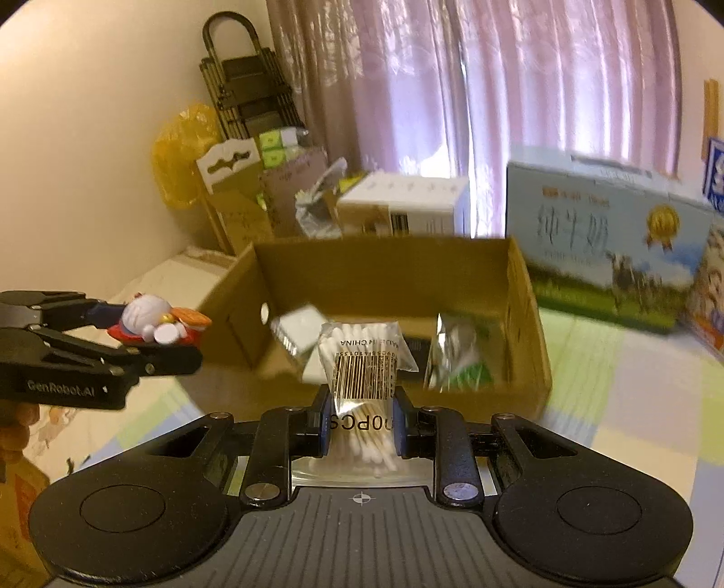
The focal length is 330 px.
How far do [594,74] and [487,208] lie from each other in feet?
2.422

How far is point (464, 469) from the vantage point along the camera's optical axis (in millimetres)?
65

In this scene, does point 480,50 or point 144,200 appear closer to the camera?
point 480,50

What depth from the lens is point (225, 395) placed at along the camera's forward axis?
0.277 meters

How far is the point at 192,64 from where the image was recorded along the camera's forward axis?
1153 mm

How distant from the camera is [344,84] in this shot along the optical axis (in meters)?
1.337

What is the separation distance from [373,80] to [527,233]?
1.297m

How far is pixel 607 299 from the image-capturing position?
35.0 centimetres

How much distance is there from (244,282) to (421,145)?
1.235 metres

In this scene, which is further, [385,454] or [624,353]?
[624,353]

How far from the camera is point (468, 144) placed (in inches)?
46.39

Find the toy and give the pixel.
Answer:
[154, 324]

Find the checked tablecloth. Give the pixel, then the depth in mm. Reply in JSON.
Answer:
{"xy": [611, 385], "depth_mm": 302}

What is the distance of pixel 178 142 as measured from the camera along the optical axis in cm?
112.8

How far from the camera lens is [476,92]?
102.2 cm

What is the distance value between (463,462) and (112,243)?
1.672 metres

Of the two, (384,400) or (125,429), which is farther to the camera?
(125,429)

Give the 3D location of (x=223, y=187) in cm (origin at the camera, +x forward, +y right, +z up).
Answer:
(113.7, -52.0, 47.6)

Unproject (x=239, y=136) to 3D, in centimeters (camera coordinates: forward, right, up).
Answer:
(142.8, -60.1, 87.2)
